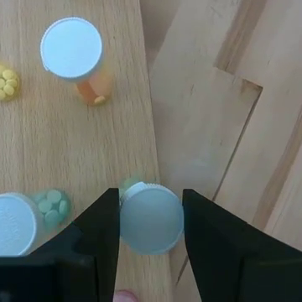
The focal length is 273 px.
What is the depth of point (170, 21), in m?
0.217
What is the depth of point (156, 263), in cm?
16.4
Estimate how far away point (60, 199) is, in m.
0.163
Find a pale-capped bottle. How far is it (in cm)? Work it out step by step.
Pixel: (149, 219)
Endpoints: (151, 183), (151, 254)
Size in pixels = 254 - 183 = 71 px
Real size ≈ 2.7 cm
Depth = focal length · real size / size in pixels = 273 · 2.7 / 71 = 10.4 cm
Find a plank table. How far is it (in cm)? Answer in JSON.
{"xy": [292, 126], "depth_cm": 20.8}
